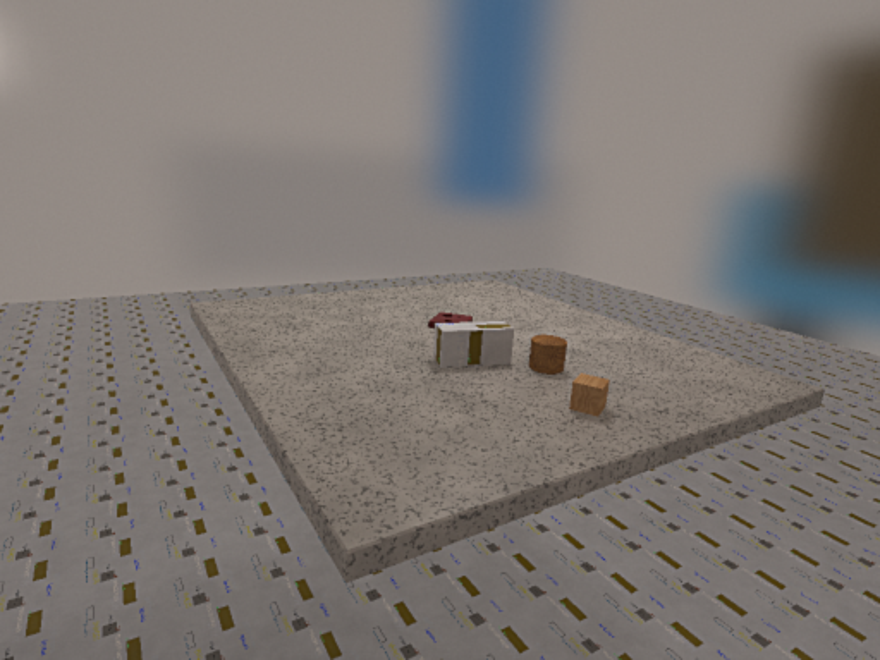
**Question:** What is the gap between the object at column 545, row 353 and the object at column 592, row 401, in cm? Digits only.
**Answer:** 8.4

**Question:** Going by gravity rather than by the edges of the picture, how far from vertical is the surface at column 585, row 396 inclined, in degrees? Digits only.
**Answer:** 1

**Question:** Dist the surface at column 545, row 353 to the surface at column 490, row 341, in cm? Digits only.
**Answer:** 8.1

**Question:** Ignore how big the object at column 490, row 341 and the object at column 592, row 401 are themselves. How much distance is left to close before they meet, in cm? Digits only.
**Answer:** 13.8

